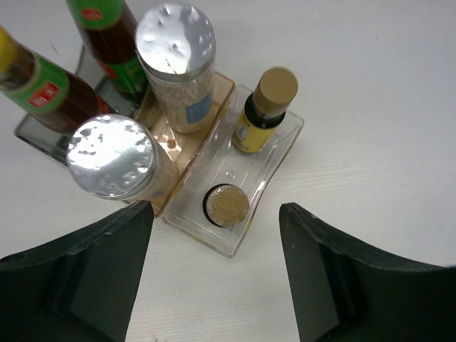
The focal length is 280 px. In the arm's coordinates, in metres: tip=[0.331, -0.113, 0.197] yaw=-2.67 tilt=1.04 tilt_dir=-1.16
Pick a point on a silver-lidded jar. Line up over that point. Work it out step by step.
Silver-lidded jar: pixel (174, 38)
Spot straight below the gripper: (212, 209)
Gap right in the image ~ -0.027 m
Gap up in the image ~ 0.118 m
Image right, in the arm's axes = (cos(yaw), sin(yaw)) = (cos(-2.67), sin(-2.67)) = (-0.891, -0.454)
Image up, in the arm's axes = (-sin(yaw), cos(yaw)) = (0.454, -0.891)
Move = gap right * image right + gap up * image up = -0.027 * (-0.891, -0.454) + 0.118 * (0.454, -0.891) = (0.078, -0.093) m
Goal = tip + move = (0.331, -0.113) + (0.078, -0.093) = (0.409, -0.206) m
Distance to move = sqrt(0.078**2 + (-0.093)**2) = 0.121 m
Lined up already (within 0.02 m)? 0.121 >= 0.02, so no
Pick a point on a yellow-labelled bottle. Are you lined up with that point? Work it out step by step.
Yellow-labelled bottle: pixel (261, 115)
Spot straight below the gripper: (212, 209)
Gap right in the image ~ 0.041 m
Gap up in the image ~ 0.077 m
Image right, in the arm's axes = (cos(yaw), sin(yaw)) = (cos(-2.67), sin(-2.67)) = (-0.891, -0.454)
Image up, in the arm's axes = (-sin(yaw), cos(yaw)) = (0.454, -0.891)
Move = gap right * image right + gap up * image up = 0.041 * (-0.891, -0.454) + 0.077 * (0.454, -0.891) = (-0.002, -0.087) m
Goal = tip + move = (0.331, -0.113) + (-0.002, -0.087) = (0.329, -0.200) m
Distance to move = sqrt((-0.002)**2 + (-0.087)**2) = 0.087 m
Lined up (within 0.02 m)? 0.087 >= 0.02, so no
